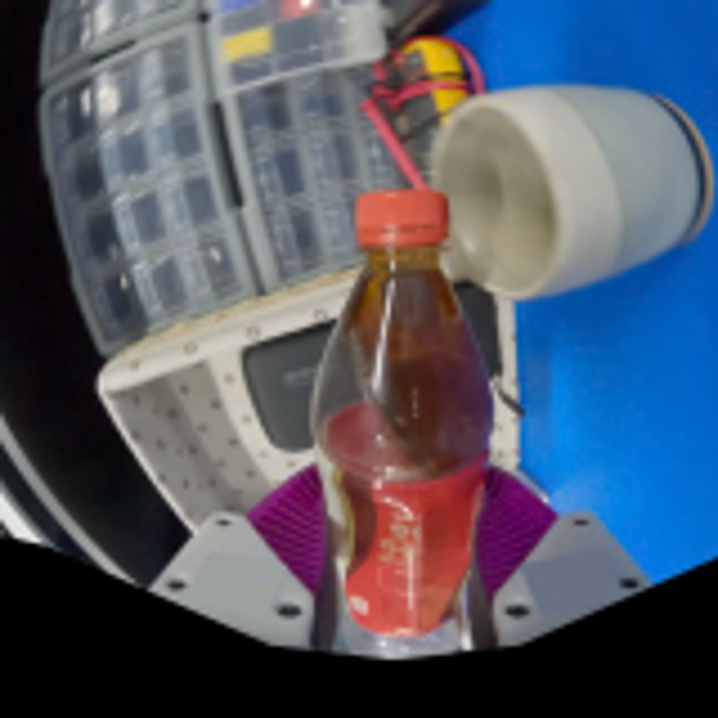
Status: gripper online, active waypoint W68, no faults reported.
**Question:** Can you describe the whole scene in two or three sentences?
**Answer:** A gripper with purple ribbed fingers holds a clear plastic bottle of dark liquid with a red label and cap. Behind it, a pale cup lies on its side on a blue surface. Compartmented organiser cases, a light-coloured tray or bin and a yellow-and-black item with a pinkish-red cable are also in view.

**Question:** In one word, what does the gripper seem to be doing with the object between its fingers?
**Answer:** Grasping

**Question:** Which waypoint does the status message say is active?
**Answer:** Waypoint W68

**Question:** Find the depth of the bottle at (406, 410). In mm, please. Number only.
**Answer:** 92

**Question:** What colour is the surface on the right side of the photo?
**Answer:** The surface is bright blue.

